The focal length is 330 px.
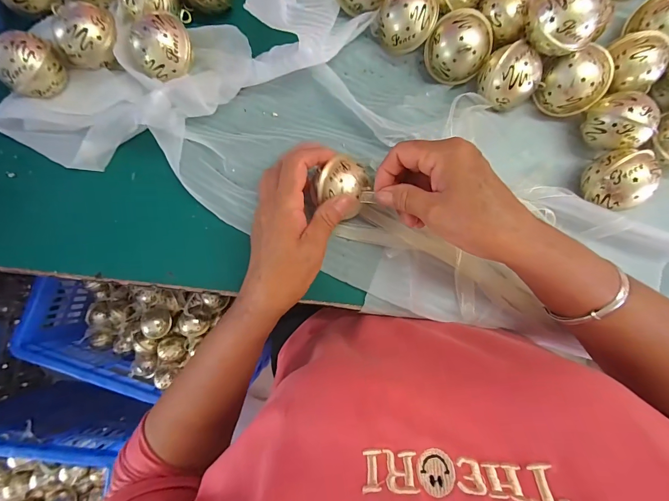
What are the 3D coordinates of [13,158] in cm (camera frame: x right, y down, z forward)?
(-32.4, -9.3, 32.9)

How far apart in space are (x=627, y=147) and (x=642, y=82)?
0.194ft

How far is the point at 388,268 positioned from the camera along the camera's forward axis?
1.015 ft

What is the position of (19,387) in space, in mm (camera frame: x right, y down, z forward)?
(-921, 400, 955)

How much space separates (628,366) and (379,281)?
20.4 centimetres

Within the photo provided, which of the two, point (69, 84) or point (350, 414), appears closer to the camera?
point (350, 414)

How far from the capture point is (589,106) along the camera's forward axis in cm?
31.3

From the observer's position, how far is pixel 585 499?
0.511 feet

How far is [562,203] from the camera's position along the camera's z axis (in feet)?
0.993

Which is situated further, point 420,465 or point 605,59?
point 605,59

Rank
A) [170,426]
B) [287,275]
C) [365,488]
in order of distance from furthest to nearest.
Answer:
[170,426]
[287,275]
[365,488]

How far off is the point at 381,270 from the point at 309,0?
10.64 inches

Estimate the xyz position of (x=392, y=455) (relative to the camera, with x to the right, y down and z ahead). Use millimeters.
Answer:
(32, 114, 181)

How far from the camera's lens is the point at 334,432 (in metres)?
0.190

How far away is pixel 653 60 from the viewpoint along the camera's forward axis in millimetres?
295

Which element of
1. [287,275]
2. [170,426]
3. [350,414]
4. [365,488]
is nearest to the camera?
[365,488]

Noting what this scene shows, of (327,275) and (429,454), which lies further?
(327,275)

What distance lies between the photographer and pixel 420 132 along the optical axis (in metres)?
0.302

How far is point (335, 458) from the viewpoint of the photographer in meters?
0.182

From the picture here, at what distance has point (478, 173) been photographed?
222mm

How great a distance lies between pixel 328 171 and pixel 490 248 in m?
0.141

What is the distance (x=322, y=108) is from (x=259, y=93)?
66 millimetres

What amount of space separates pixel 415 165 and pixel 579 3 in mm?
187
